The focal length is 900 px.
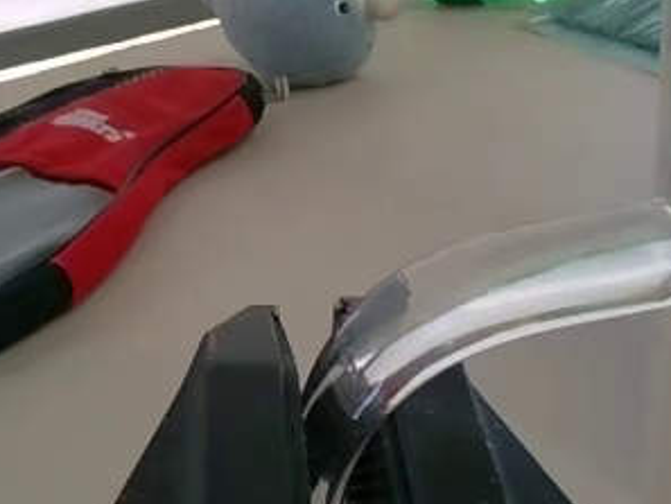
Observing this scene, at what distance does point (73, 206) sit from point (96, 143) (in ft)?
0.17

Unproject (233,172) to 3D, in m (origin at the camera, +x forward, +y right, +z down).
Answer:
(0.359, -0.041, -0.032)

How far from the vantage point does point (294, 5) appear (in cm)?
43.4

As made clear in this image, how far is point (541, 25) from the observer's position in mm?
526

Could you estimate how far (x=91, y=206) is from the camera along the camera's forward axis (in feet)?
0.97

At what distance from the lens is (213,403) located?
0.235 feet

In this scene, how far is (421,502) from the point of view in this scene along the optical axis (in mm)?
65

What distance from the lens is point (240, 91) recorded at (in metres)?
0.39

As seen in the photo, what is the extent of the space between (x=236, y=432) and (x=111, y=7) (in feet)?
2.29

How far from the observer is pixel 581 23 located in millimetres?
503

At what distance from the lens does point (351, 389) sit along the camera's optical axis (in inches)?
2.94

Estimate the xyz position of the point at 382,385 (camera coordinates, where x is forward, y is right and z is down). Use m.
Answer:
(0.074, 0.004, 0.011)

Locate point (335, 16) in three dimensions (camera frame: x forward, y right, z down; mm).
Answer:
(434, -1, -112)

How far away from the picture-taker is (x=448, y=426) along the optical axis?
0.235 ft

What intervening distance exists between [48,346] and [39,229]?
0.05 m

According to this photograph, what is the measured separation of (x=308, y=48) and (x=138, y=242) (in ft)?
0.59
